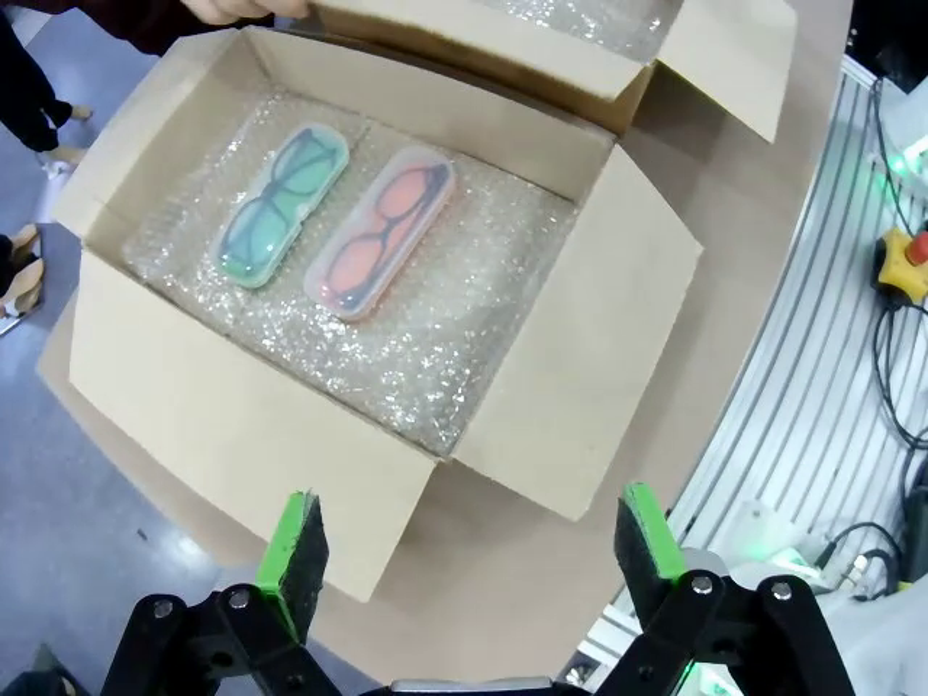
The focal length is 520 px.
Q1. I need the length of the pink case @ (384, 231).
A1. ~16.8 centimeters.

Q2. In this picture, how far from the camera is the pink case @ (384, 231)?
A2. ~44.6 centimeters.

